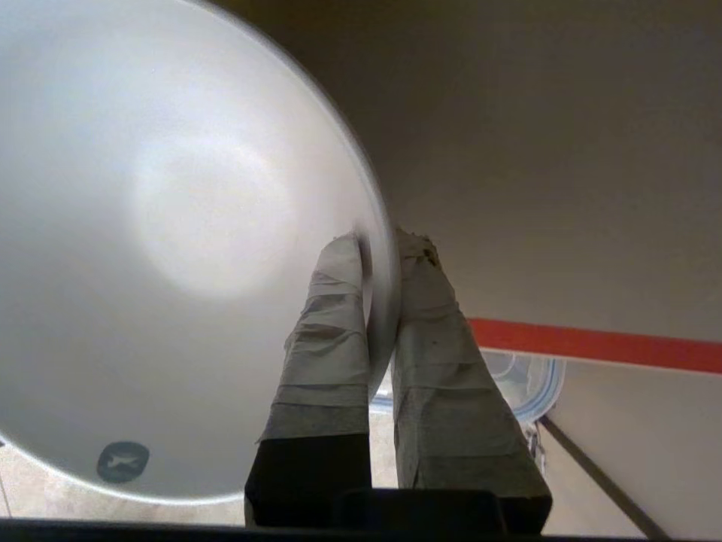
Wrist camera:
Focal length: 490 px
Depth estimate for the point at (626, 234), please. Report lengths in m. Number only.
0.154
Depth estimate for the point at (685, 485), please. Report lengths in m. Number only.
0.235
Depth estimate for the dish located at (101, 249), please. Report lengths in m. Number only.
0.148
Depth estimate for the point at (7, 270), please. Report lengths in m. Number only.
0.132
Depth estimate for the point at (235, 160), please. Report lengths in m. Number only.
0.145
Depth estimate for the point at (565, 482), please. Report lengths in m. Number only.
0.390
